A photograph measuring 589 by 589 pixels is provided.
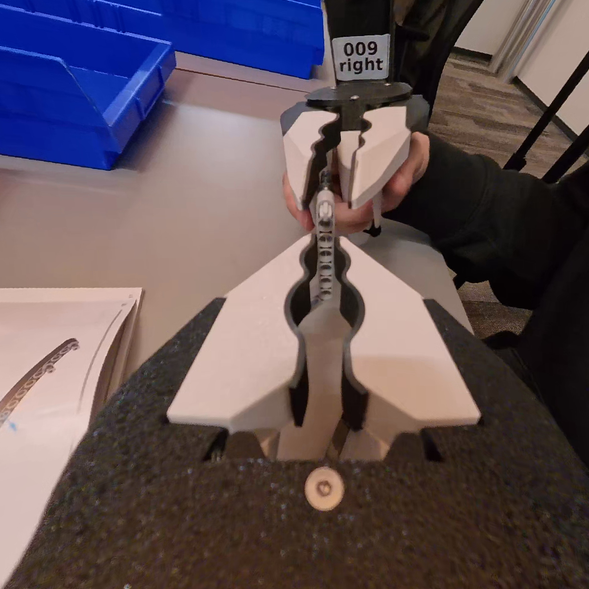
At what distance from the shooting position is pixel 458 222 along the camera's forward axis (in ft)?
0.982

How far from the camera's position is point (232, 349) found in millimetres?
83

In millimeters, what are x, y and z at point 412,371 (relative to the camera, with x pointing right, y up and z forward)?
(28, -18, 73)

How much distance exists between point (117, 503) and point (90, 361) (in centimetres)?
15.8

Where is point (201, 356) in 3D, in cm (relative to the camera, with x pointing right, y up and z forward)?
(-2.2, -1.5, 8.2)

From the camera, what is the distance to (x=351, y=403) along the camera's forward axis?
0.249 feet

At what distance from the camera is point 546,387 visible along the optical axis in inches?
8.83

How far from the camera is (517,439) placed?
0.192 ft

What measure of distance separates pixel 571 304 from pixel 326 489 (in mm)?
273

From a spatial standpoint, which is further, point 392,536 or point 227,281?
point 227,281

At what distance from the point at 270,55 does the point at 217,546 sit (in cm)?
60.8

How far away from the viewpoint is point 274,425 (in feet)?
0.239

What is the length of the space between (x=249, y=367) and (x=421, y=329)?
4.6 cm

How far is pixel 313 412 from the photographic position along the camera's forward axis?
219 millimetres

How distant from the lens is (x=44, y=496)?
16.6 cm

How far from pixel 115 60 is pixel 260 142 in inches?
8.23

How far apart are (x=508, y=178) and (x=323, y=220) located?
0.272m

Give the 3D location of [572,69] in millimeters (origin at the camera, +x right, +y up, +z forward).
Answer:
(2356, 1910, 2303)

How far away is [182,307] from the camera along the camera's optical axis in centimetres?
25.1
